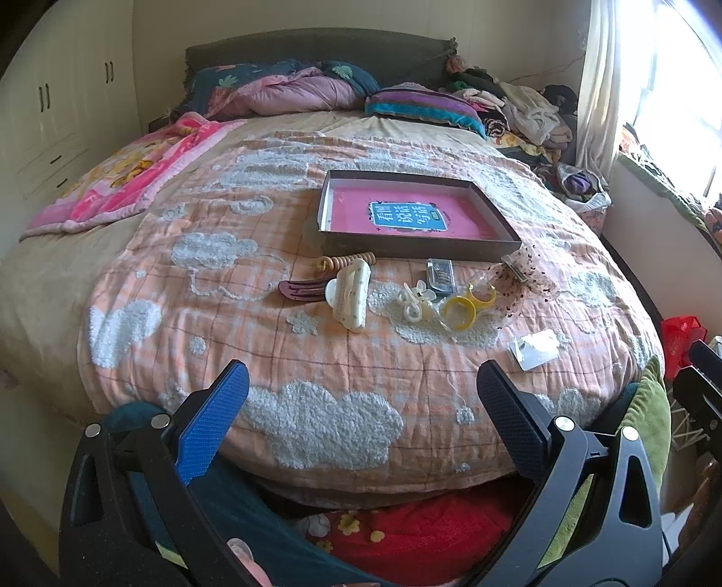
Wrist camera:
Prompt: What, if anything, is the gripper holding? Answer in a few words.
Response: Nothing, it's empty.

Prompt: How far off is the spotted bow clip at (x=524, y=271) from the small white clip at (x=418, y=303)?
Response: roughly 138 millimeters

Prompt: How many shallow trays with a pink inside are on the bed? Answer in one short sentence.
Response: There is one tray with a pink inside on the bed.

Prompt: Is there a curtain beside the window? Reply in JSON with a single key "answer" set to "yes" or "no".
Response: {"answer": "yes"}

